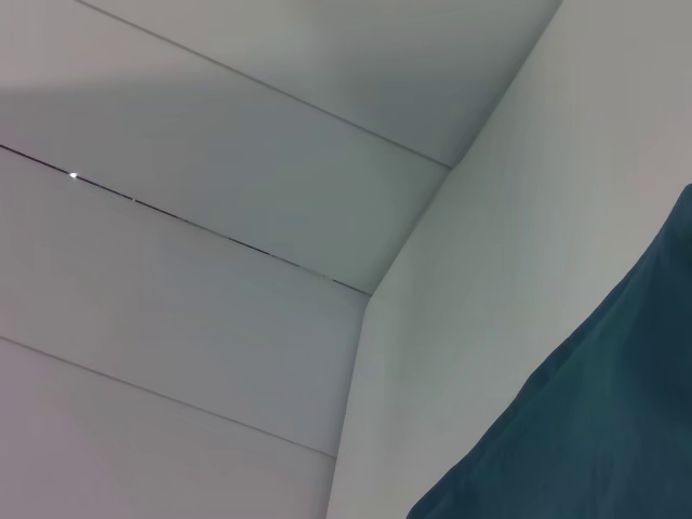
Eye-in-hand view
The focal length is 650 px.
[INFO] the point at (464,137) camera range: 108 centimeters
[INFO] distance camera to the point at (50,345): 107 centimeters
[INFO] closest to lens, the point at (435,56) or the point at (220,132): The point at (435,56)
